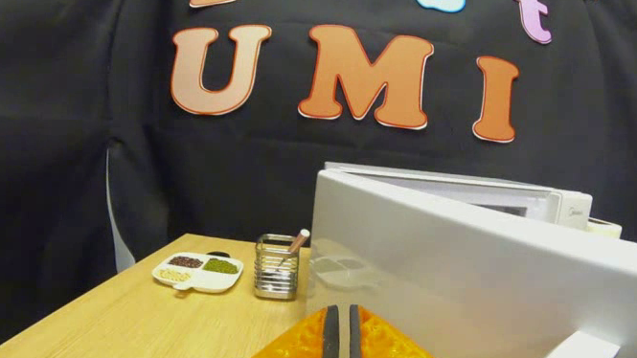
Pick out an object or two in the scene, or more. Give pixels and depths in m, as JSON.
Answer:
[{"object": "divided white dish", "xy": [199, 272], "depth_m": 0.537}, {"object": "metal utensil holder", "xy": [277, 266], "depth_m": 0.539}]

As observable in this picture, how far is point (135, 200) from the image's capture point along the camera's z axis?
931mm

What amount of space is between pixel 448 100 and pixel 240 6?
74.1 centimetres

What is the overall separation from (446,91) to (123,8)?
1191mm

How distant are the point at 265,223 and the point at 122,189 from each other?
0.527 metres

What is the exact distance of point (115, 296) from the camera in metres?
0.383

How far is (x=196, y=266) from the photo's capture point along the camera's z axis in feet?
1.844

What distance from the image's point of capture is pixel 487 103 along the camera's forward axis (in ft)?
2.755

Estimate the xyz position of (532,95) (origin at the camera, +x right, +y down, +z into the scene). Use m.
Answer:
(0.727, -0.330, 0.829)

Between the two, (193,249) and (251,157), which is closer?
(193,249)

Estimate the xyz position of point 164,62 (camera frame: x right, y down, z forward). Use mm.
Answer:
(-512, -427, 847)

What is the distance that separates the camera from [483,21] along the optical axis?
813 millimetres

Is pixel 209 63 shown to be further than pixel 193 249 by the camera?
Yes

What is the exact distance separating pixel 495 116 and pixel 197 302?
97.7 centimetres

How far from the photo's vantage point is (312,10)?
0.817 metres

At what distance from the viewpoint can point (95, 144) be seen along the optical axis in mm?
767

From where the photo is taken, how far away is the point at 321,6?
0.816 meters

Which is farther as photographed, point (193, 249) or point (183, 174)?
point (183, 174)
